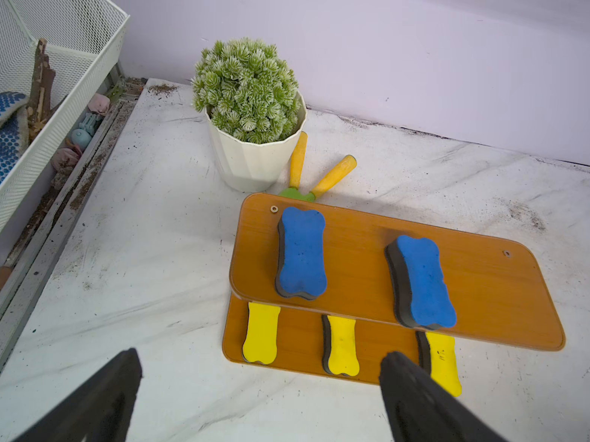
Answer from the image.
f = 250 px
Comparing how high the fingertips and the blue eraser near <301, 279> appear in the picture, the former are lower.
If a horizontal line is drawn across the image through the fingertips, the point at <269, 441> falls below it.
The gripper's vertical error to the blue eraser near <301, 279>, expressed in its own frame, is 1.4 inches down.
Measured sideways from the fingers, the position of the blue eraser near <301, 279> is 1.1 inches to the right.
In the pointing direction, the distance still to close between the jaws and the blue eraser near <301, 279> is 3.6 inches.
